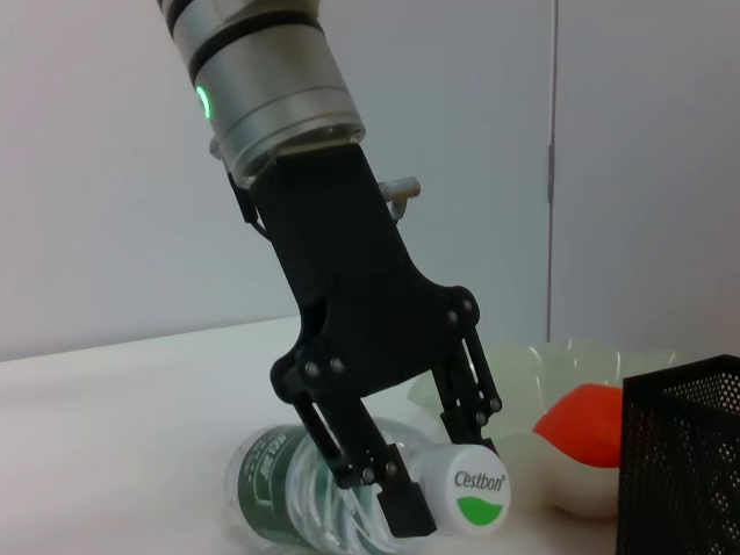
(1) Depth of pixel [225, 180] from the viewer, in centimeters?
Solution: Maybe 86.0 cm.
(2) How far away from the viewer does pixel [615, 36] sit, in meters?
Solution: I'd estimate 0.523 m.
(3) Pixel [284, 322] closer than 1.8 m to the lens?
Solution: yes
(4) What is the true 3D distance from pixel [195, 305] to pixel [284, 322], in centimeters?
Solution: Close to 11.1 cm.
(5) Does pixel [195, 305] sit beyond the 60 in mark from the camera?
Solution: no
